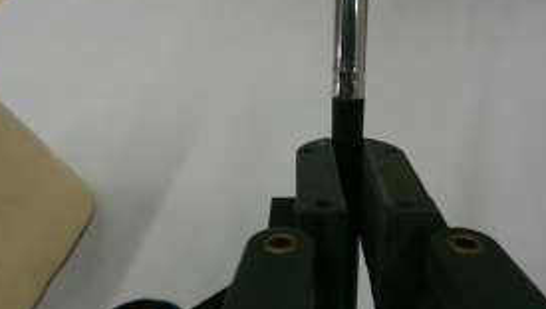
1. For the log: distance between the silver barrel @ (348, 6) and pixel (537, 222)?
Approximately 145 mm.
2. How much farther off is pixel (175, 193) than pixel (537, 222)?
The gap is 53 mm.
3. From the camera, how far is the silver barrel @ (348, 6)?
Roughly 93 mm.
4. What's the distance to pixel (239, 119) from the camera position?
Approximately 253 mm.
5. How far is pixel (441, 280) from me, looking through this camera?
About 62 mm from the camera.
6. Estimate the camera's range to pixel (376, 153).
97 mm.
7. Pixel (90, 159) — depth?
Looks like 259 mm.
